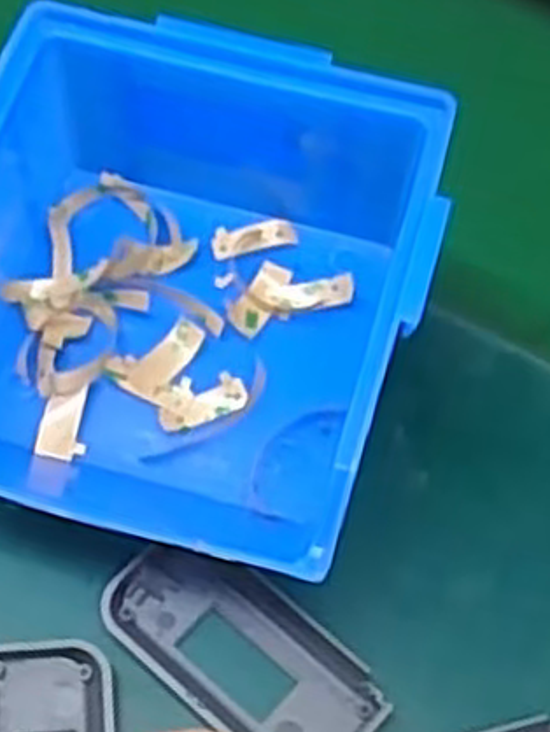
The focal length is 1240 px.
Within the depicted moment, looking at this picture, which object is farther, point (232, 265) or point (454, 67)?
point (454, 67)

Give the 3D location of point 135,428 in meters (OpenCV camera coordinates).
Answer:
(-0.039, 0.018, 0.350)

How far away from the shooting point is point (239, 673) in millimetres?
320

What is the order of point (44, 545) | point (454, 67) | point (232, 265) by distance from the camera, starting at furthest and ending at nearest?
1. point (454, 67)
2. point (232, 265)
3. point (44, 545)

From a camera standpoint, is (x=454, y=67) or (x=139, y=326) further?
(x=454, y=67)

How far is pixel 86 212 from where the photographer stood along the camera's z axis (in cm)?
38.2

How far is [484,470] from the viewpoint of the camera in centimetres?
35.5

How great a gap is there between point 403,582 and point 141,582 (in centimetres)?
7.1

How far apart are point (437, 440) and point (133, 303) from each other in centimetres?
9.5

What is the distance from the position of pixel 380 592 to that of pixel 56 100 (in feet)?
0.546

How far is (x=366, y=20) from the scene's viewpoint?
466 millimetres

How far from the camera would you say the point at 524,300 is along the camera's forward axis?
0.397 meters

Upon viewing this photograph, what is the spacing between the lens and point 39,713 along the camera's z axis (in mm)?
310

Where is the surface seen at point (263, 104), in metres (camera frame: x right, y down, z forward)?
(-0.003, -0.073, 0.354)

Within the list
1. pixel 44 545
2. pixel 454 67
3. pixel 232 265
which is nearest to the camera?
pixel 44 545

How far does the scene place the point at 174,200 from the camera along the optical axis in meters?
0.387

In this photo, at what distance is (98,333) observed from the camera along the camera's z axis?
36.1cm

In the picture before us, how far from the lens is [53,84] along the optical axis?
0.354m

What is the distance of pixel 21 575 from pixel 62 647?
2.6 centimetres

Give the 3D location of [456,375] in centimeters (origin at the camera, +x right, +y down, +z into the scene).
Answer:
(5.3, 0.3, 36.7)

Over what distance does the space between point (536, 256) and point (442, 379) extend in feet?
0.227

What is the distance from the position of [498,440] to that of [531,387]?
0.020m
